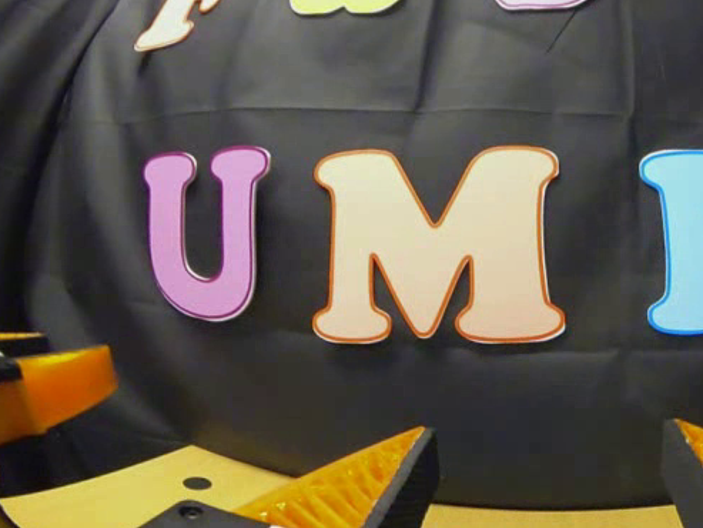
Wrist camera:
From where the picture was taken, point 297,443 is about 0.743 meters away.
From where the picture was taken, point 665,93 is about 0.542 meters away.
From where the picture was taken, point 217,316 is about 0.719 meters away.
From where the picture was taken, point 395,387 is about 0.652 meters away.
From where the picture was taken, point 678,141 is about 0.529 meters away.
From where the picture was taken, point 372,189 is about 0.661 meters away.
